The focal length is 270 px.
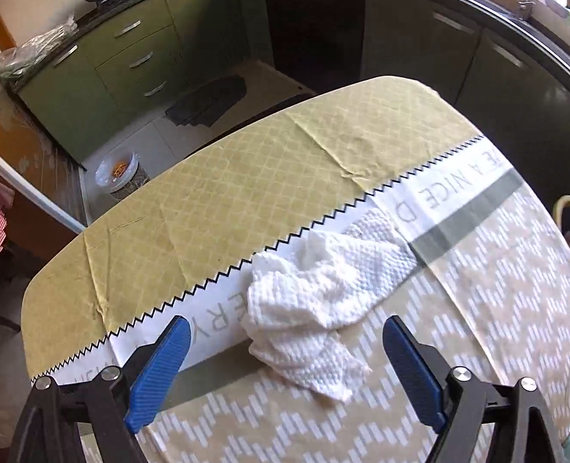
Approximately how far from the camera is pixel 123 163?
1.071 metres

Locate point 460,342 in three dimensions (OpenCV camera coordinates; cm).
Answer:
(13.1, 8.0, 15.2)

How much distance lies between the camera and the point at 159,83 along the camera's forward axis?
126.1 cm

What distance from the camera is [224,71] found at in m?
1.482

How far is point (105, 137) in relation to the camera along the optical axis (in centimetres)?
127.3

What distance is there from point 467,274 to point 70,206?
1436 millimetres

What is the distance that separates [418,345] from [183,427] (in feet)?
0.555

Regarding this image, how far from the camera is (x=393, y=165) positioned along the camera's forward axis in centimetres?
22.1

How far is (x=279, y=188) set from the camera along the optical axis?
0.219 m

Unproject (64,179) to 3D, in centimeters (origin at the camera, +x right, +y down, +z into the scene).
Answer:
(-115.1, -29.7, 100.9)

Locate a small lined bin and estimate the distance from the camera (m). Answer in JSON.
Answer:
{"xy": [120, 173], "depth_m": 1.063}

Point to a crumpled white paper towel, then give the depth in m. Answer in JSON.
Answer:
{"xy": [323, 294], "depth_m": 0.150}

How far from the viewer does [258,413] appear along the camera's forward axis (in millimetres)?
147

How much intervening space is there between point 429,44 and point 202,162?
774 mm

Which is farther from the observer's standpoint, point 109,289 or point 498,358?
point 109,289

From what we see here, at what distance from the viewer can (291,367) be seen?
0.154 meters

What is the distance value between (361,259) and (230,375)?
0.393ft

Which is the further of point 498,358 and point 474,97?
point 474,97

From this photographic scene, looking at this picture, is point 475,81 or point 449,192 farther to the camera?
point 475,81
